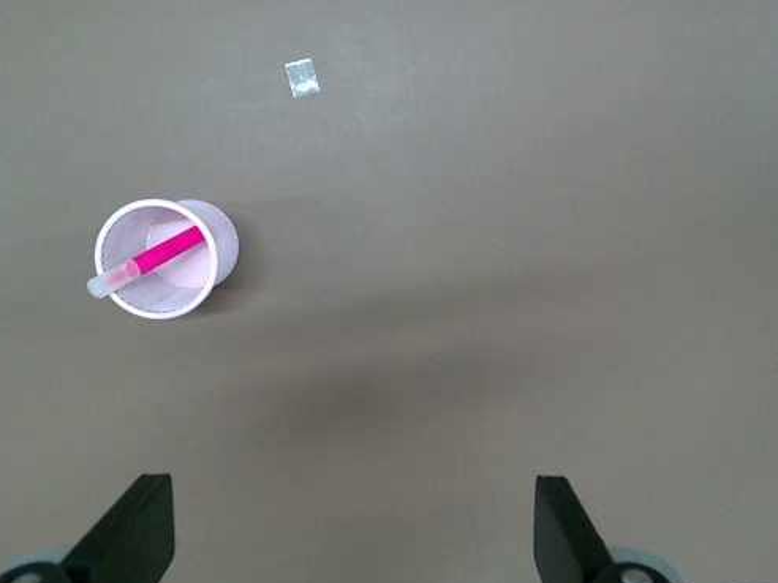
- up-down alignment to the small scrap near column 302, row 79, tool frame: 0.184 m up
- the small scrap near column 302, row 79 sideways correction: 0.071 m left
- the small scrap near column 302, row 79 depth value: 0.531 m
